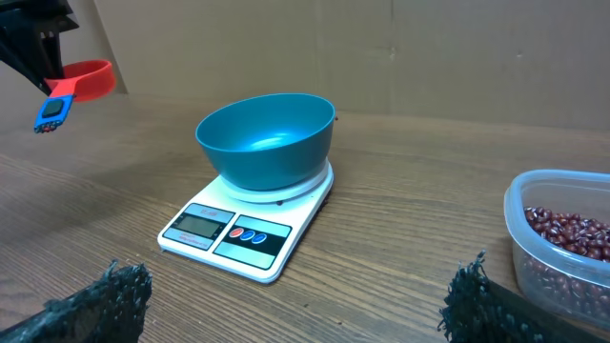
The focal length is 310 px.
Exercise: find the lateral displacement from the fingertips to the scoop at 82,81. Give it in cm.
For the scoop at 82,81: 22.6 centimeters left.

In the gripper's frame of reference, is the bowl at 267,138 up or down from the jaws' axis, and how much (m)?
Move 0.075 meters down.

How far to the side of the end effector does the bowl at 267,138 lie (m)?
Probably 0.054 meters left.

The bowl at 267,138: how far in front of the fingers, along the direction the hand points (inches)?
The bowl at 267,138: 14.1 inches.

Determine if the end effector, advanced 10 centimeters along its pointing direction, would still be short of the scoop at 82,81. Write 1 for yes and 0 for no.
1

